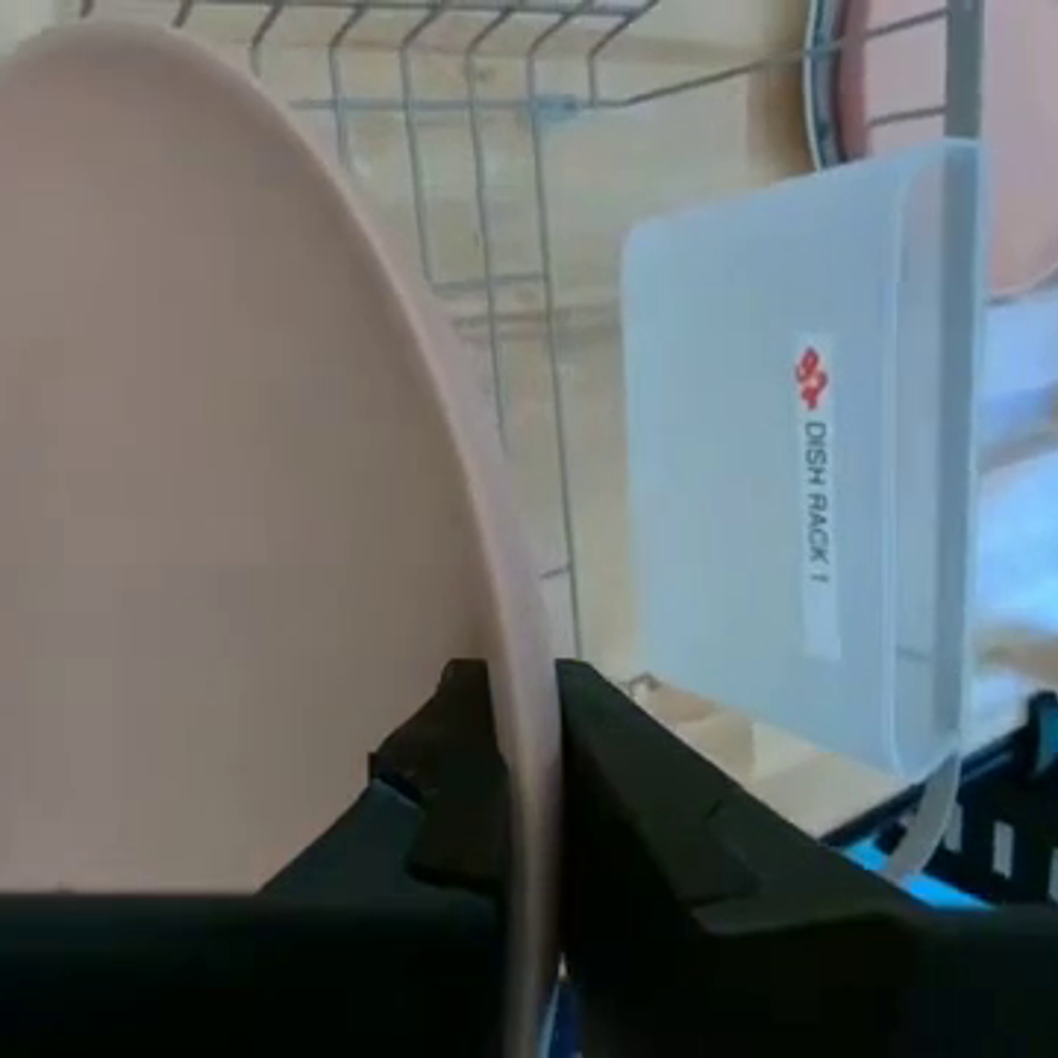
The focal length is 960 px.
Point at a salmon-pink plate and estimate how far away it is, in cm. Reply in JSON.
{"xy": [163, 501], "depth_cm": 15.4}
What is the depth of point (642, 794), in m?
0.071
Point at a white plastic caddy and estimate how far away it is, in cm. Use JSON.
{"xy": [821, 501], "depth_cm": 33.6}
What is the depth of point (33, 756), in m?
0.184
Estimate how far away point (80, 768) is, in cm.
17.6
